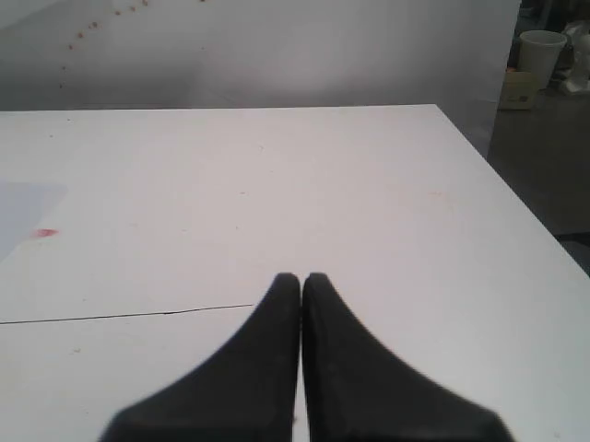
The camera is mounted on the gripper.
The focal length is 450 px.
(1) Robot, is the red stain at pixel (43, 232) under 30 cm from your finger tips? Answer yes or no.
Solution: No.
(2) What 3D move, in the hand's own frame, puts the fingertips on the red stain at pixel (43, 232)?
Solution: Left: 22.8 cm, then down: 10.0 cm, then forward: 28.7 cm.
